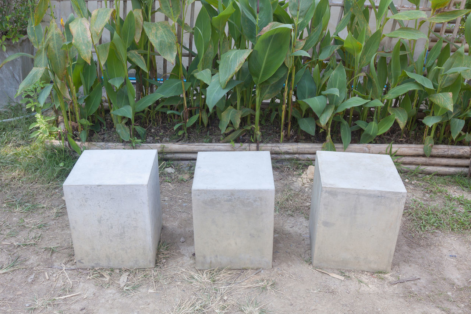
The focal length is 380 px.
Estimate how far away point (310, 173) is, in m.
2.500
